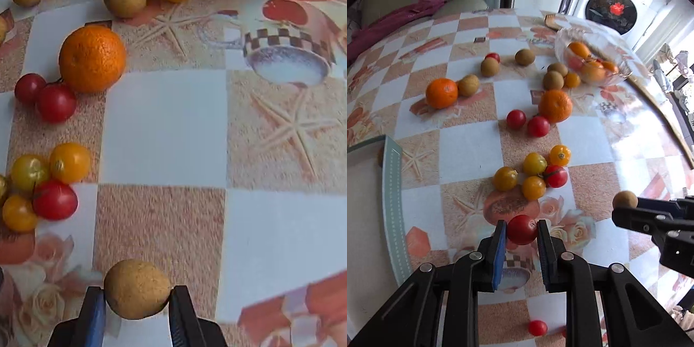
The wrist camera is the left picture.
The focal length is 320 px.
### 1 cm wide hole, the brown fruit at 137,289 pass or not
No.

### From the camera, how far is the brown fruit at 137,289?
11.1 cm.

